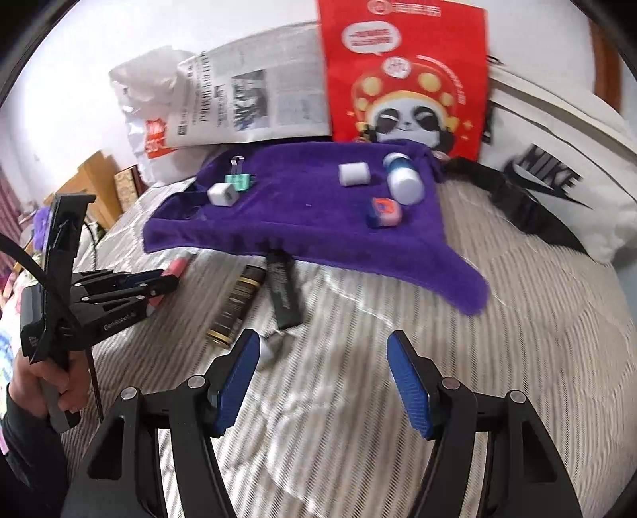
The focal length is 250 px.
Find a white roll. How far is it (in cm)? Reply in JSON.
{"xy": [354, 173], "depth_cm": 28.3}
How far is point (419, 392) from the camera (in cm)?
7.1
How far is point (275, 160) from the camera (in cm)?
35.7
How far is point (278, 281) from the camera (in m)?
0.202
